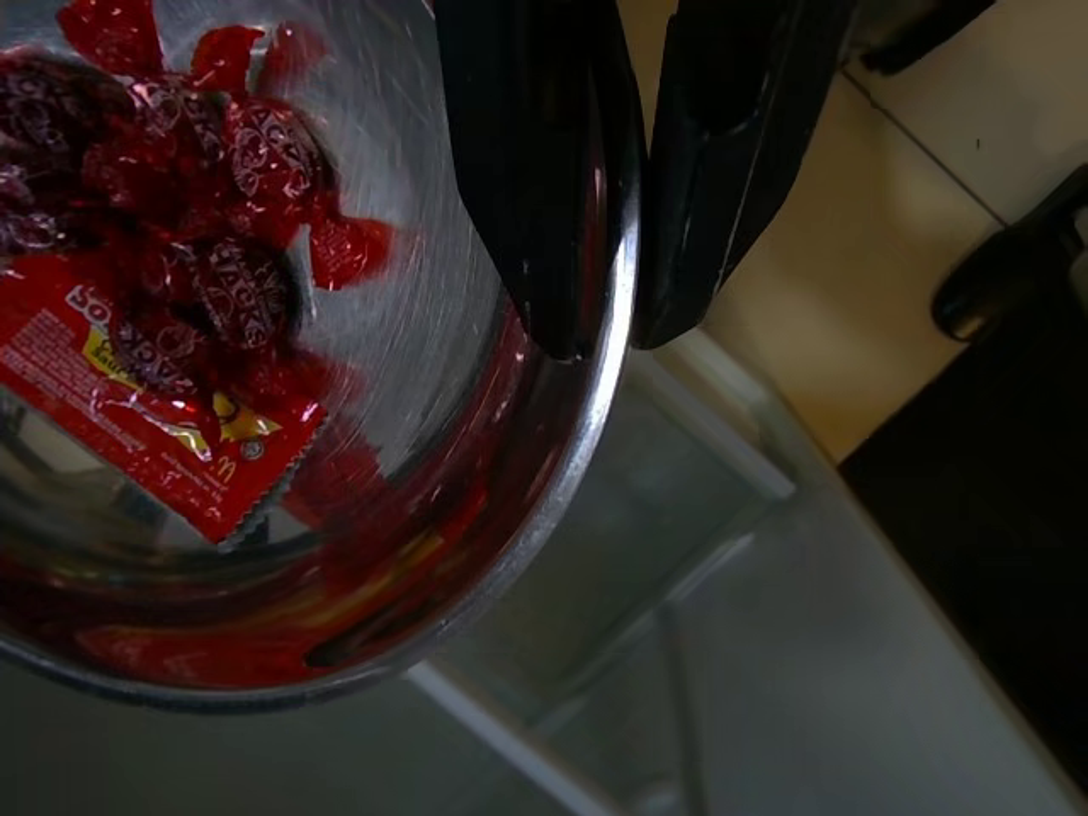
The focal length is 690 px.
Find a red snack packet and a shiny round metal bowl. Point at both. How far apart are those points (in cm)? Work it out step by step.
Red snack packet: at (58, 356), depth ≈ 14.9 cm
Shiny round metal bowl: at (451, 420), depth ≈ 14.7 cm
Offset in the image plane ≈ 8.7 cm
Depth offset = 14.9 - 14.7 = 0.2 cm
Straight-line distance = √(offset in the image plane² + depth offset²) = √(8.7² + 0.2²) = 8.7 cm
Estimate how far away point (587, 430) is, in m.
0.094
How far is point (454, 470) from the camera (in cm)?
14.5
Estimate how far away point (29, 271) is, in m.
0.147
